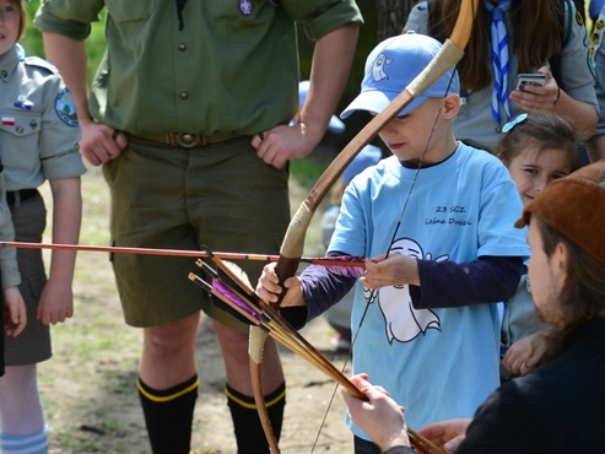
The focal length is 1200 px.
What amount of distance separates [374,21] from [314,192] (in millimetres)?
6676

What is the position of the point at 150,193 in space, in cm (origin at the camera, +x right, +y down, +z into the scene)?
(-49, -11, 384)

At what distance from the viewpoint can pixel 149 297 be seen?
3836mm

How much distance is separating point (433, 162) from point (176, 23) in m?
1.22

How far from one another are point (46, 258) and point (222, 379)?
198 cm

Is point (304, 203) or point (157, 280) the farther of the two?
point (157, 280)

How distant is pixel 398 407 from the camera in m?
2.33

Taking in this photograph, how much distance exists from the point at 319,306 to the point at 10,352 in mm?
1420

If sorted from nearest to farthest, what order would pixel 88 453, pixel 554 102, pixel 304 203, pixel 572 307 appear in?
pixel 572 307, pixel 304 203, pixel 554 102, pixel 88 453

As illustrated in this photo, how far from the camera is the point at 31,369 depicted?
388 cm

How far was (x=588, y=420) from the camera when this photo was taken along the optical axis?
1.93 meters

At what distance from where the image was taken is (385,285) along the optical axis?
2620 mm

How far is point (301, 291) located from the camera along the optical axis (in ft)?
9.00

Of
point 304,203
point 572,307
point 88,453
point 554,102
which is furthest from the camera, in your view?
point 88,453

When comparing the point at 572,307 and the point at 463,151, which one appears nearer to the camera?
the point at 572,307

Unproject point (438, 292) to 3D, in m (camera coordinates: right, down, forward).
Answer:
(0.30, 0.14, 2.63)

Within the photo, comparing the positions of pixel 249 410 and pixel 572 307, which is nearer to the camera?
pixel 572 307

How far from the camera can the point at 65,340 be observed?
5908mm

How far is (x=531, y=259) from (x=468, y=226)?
2.27 feet

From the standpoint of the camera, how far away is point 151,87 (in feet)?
12.3

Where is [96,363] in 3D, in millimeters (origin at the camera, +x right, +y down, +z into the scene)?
(-970, 644, 5633)

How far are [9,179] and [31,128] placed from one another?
174 mm

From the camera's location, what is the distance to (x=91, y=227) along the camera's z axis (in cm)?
752
